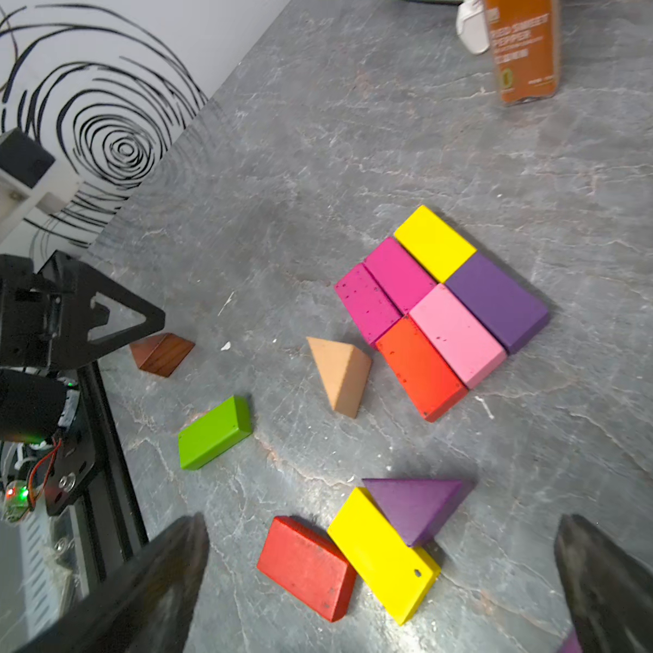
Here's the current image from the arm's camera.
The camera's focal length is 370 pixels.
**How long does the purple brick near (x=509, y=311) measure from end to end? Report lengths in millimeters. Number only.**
61

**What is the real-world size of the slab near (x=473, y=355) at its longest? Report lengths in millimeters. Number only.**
62

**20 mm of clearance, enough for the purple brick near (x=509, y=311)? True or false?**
false

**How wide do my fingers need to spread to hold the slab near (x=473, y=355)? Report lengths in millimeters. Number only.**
29

